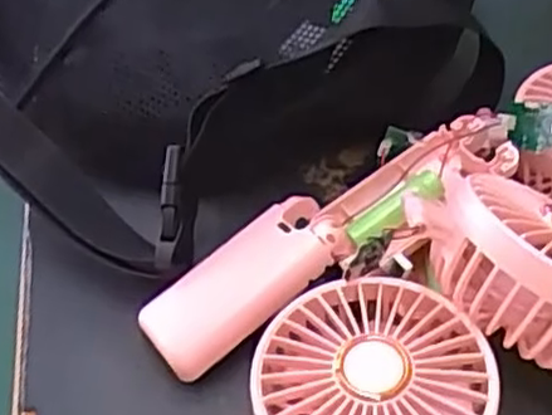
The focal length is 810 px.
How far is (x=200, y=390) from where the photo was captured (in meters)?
0.343

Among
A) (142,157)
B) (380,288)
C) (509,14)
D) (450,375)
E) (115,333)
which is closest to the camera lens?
(450,375)

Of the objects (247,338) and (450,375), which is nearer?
(450,375)

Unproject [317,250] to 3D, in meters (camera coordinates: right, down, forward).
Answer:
(0.018, 0.018, 0.349)

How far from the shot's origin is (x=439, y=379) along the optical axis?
0.290 m

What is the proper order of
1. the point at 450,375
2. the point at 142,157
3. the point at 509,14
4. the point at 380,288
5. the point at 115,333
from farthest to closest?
the point at 509,14 → the point at 142,157 → the point at 115,333 → the point at 380,288 → the point at 450,375

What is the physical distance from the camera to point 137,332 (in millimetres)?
360

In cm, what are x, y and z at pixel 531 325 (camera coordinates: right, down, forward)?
(9.2, 4.2, 28.9)

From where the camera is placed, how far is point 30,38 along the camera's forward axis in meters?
0.443

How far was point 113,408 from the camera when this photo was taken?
351 millimetres

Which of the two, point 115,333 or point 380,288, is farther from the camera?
point 115,333

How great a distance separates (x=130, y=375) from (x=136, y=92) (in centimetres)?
15.2

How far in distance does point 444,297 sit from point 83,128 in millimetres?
226

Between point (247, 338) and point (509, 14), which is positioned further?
point (509, 14)

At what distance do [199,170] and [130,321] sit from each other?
8.6 centimetres

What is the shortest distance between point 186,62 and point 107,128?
55 millimetres

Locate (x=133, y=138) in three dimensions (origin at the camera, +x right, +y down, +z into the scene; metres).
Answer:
(-0.074, -0.036, 0.425)

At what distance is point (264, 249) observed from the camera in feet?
1.170

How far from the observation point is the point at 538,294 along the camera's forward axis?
0.277 m

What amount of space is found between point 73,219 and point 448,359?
0.192m

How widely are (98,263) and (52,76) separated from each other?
0.116 meters

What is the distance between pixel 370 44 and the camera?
370 mm

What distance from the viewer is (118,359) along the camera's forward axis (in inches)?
14.26
